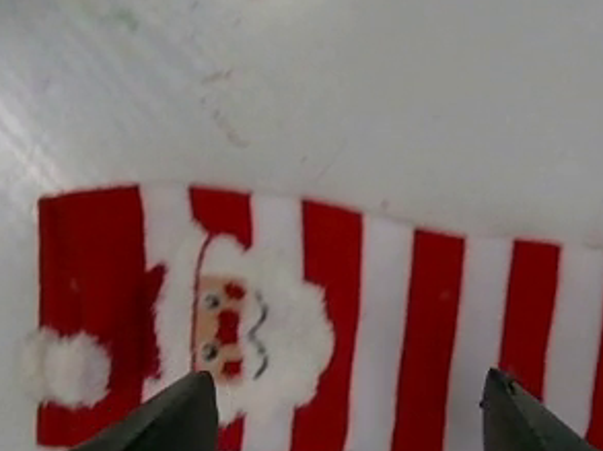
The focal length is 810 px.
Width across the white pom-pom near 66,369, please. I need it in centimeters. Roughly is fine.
3

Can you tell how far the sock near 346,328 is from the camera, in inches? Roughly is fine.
10

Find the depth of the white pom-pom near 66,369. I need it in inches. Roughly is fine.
9

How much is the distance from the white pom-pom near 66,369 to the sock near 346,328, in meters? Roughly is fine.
0.08

